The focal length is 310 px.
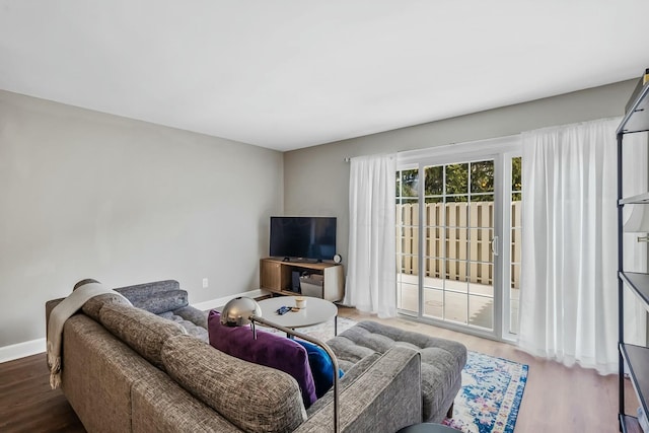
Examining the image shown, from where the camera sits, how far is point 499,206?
3191mm

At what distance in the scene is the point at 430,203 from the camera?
3.72m

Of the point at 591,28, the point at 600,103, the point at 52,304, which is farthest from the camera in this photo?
the point at 600,103

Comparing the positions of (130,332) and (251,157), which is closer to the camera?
(130,332)

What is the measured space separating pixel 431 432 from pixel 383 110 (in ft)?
9.34

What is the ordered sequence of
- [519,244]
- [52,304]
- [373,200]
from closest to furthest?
1. [52,304]
2. [519,244]
3. [373,200]

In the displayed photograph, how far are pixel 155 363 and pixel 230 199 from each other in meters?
3.42

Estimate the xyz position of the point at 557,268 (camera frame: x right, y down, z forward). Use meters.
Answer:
(2.09, 0.47, 2.76)

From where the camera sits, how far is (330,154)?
15.3 feet

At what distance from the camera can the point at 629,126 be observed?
71.1 inches

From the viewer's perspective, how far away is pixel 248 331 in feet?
4.38

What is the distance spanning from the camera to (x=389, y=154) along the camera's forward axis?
389 cm

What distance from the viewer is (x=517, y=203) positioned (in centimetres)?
316

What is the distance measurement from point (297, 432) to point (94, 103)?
3.56 m

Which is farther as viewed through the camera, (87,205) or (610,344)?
(87,205)

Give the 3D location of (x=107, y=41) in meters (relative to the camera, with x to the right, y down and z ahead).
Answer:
(-1.39, -1.13, 1.97)

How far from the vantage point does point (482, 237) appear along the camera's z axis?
3348mm

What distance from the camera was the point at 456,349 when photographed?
2.03 metres

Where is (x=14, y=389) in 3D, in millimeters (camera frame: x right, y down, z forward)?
(-2347, 1314, 2326)

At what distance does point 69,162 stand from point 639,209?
4802mm

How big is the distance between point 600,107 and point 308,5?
2.64 meters

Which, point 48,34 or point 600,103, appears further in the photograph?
point 600,103

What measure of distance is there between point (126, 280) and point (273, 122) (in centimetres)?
246
